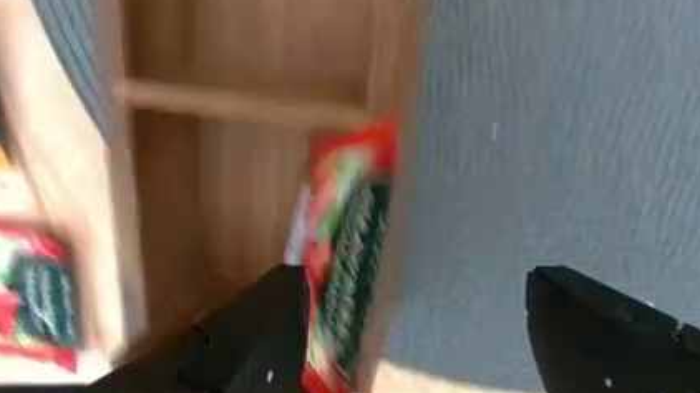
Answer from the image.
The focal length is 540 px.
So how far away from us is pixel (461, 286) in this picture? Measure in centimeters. Close to 19.4 centimeters.
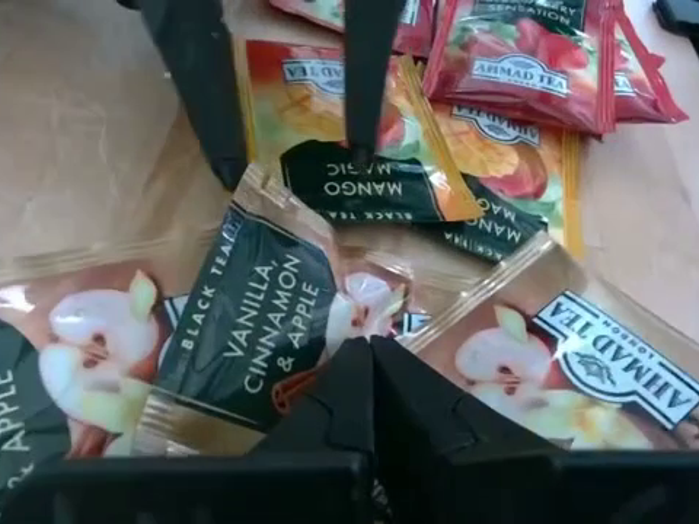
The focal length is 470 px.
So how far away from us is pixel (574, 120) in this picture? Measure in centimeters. Close to 16.0 centimeters.
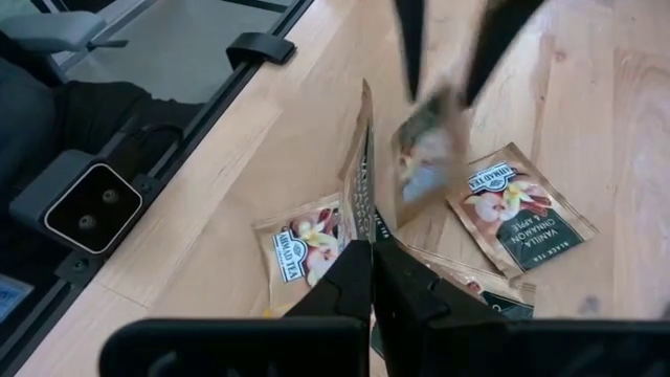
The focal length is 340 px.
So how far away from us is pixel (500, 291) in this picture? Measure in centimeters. Close to 18.1 centimeters.
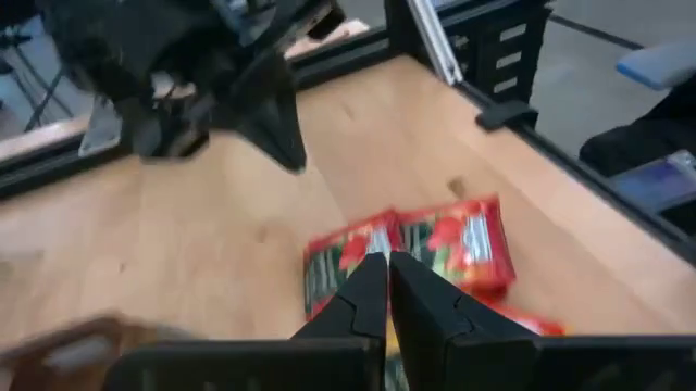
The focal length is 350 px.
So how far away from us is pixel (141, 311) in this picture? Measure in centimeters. Close to 27.5 centimeters.
